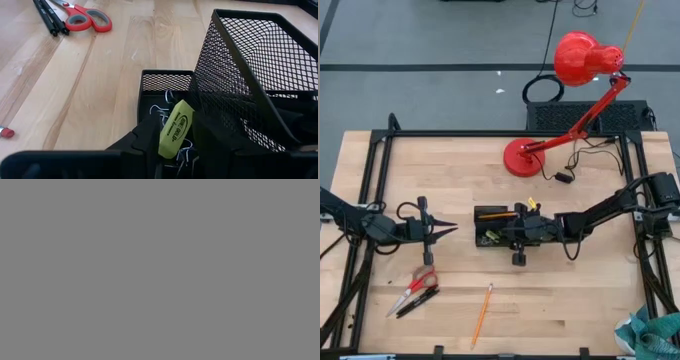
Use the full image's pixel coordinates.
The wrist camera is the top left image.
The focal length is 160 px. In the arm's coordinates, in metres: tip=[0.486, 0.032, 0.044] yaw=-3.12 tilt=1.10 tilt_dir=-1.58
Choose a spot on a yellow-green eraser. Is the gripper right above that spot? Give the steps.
Yellow-green eraser: pixel (175, 129)
Spot straight below the gripper: (169, 137)
Offset right in the image ≈ 0.004 m
Offset up in the image ≈ 0.007 m
Image right, in the arm's axes = (cos(yaw), sin(yaw)) = (cos(-3.12), sin(-3.12)) = (-1.000, -0.022)
Image up, in the arm's axes = (-sin(yaw), cos(yaw)) = (0.022, -1.000)
Move = offset right · image right + offset up · image up = 0.004 · (-1.000, -0.022) + 0.007 · (0.022, -1.000) = (-0.004, -0.007) m
Goal = tip + move = (0.486, 0.032) + (-0.004, -0.007) = (0.482, 0.025) m
Length of the move = √((-0.004)² + (-0.007)²) = 0.008 m
Lined up (within 0.02 m)? 0.008 < 0.02, so yes
